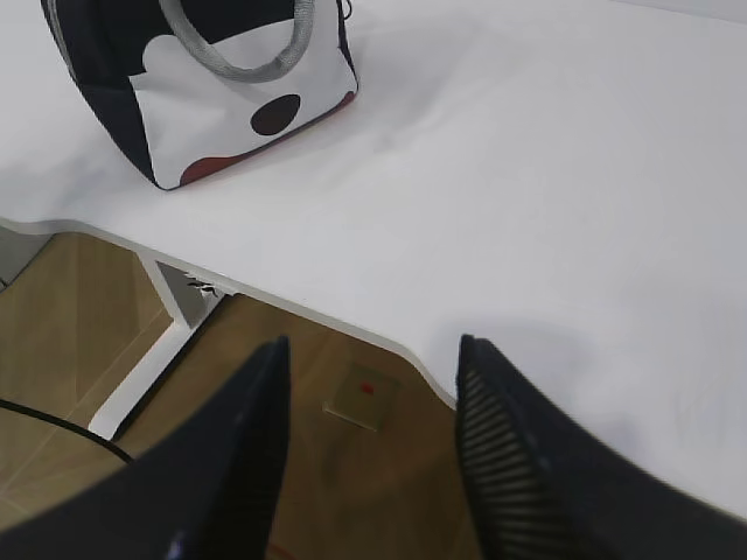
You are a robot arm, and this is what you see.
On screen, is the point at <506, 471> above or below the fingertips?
below

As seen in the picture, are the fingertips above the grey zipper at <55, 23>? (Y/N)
N

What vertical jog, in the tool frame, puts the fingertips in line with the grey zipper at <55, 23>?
5.4 centimeters up

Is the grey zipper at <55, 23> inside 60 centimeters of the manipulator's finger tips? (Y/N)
Y

